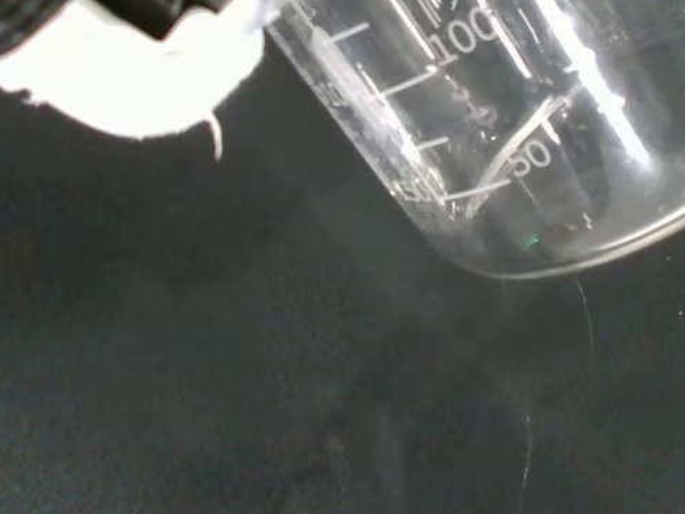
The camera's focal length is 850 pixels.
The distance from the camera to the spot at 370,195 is 273 millimeters.
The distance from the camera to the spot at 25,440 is 238 millimeters.
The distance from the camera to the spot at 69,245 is 238 millimeters.
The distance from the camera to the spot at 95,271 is 241 millimeters.
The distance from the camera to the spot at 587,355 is 314 millimeters.
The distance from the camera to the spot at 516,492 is 306 millimeters.
